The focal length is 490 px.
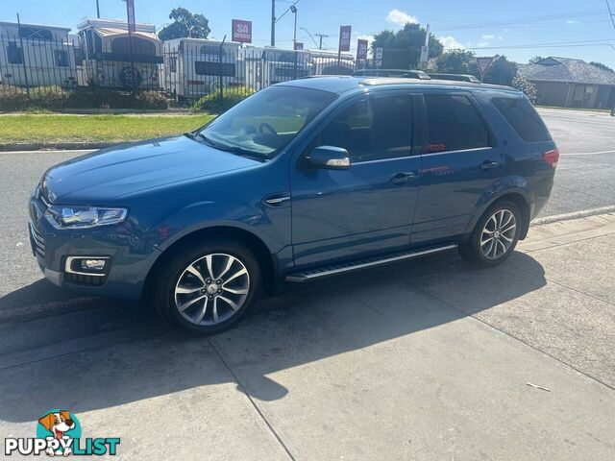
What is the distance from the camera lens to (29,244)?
4902mm

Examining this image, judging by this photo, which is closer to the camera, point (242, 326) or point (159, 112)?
point (242, 326)

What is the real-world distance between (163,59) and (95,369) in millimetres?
18402

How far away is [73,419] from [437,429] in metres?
2.01

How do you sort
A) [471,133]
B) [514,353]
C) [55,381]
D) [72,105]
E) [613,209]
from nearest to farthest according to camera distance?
[55,381] < [514,353] < [471,133] < [613,209] < [72,105]

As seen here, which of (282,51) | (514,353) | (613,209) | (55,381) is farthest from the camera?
(282,51)

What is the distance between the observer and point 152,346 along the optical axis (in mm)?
3422

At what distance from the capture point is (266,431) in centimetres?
268

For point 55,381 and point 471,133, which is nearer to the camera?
point 55,381

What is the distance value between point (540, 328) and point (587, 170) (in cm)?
888

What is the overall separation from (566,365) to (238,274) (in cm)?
242

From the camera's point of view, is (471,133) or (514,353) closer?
(514,353)

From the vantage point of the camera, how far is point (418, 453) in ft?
8.48

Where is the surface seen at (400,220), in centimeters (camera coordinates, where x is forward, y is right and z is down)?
(426, 80, -9)

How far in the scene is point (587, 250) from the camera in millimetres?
5957

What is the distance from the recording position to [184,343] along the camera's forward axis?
3.47 m

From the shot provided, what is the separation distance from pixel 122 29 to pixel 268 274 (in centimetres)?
1992

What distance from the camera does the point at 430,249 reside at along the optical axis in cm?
458

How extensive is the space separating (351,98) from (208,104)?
1450cm

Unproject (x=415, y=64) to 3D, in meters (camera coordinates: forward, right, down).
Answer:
(49.28, 10.81, -16.57)

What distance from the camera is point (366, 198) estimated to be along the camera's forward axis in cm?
397

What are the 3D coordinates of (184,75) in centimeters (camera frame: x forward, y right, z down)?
(2072, -515, -652)

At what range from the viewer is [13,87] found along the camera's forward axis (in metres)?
15.8
